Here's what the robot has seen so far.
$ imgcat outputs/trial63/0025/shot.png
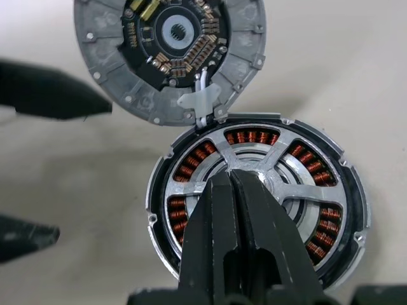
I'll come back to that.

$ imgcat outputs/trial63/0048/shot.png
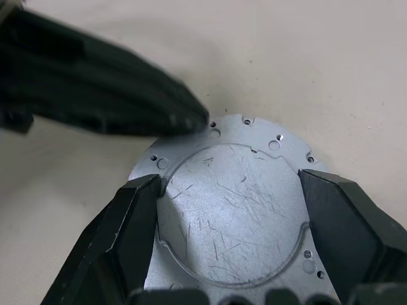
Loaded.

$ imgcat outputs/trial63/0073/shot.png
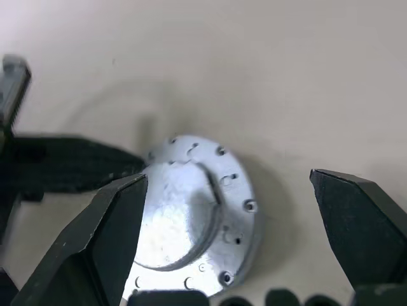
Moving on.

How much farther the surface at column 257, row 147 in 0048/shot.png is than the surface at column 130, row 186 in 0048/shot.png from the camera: 2.4 centimetres.
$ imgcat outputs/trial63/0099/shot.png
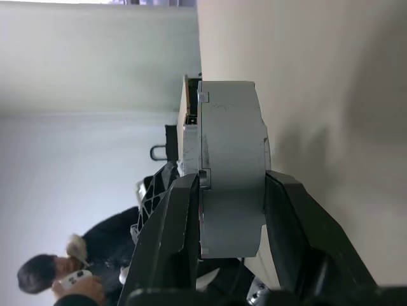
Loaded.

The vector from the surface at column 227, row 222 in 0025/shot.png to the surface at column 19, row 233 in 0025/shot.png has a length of 8.0 centimetres.
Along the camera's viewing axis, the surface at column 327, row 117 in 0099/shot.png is 17.7 centimetres out.
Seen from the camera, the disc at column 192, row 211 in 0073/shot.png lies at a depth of 13.5 centimetres.
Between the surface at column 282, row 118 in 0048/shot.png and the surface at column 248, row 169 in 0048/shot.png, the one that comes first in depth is the surface at column 248, row 169 in 0048/shot.png.
